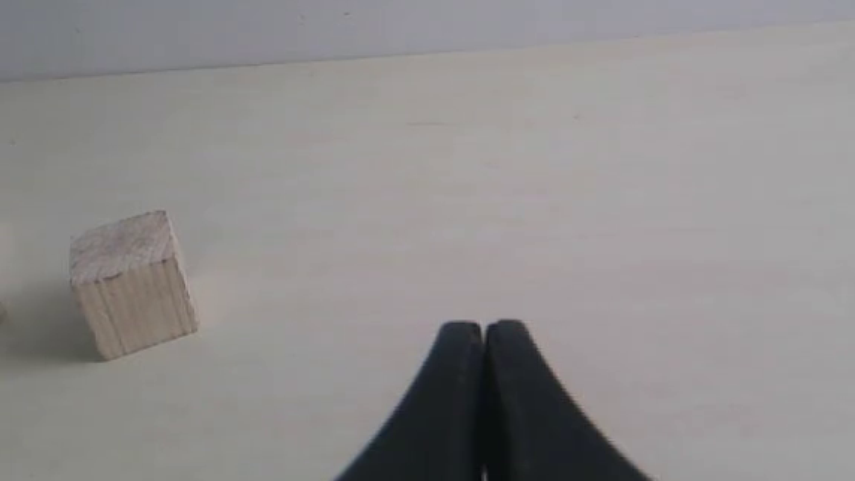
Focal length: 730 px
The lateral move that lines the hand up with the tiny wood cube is 6.7 inches to the left.
